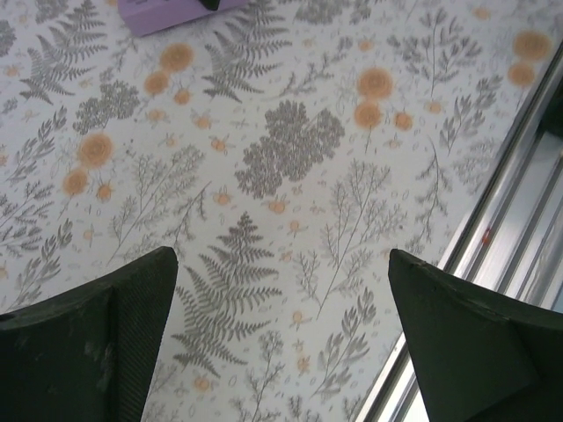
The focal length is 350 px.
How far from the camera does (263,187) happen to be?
36.5cm

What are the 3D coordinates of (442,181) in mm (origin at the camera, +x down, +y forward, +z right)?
(-31, 352, 168)

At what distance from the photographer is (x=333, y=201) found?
35.5 cm

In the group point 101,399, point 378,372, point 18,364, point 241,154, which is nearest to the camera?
point 18,364

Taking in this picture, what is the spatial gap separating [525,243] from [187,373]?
1.138ft

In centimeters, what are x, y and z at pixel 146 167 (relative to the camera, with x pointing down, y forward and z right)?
(-4.9, 38.1, -14.6)

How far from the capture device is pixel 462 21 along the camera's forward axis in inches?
15.71

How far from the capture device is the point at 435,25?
15.75 inches

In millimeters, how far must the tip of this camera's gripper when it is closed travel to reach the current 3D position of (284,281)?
195

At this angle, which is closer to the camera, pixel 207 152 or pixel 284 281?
pixel 284 281

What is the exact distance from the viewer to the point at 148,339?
0.12 metres

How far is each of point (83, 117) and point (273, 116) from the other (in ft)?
0.74

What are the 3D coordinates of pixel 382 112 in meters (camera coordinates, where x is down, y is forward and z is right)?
(-0.108, 0.377, 0.114)

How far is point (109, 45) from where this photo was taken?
1.406ft

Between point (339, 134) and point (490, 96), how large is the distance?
0.559 ft

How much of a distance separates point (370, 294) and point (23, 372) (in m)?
0.30

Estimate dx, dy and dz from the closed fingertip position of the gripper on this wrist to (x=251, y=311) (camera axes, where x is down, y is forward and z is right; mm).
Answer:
(78, 184, -27)

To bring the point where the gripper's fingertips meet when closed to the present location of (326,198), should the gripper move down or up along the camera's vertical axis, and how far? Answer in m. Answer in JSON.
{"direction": "up", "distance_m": 0.033}

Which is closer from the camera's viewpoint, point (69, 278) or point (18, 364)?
point (18, 364)

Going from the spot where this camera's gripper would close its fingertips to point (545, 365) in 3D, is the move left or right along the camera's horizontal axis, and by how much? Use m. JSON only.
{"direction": "right", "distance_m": 0.045}

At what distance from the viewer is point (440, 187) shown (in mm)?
350

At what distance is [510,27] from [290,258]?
0.36 metres

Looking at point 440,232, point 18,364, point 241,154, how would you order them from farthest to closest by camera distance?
point 241,154
point 440,232
point 18,364

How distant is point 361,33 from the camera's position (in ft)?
1.33

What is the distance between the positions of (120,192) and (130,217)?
33mm

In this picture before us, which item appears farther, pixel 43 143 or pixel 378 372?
pixel 43 143

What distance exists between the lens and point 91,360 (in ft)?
0.28
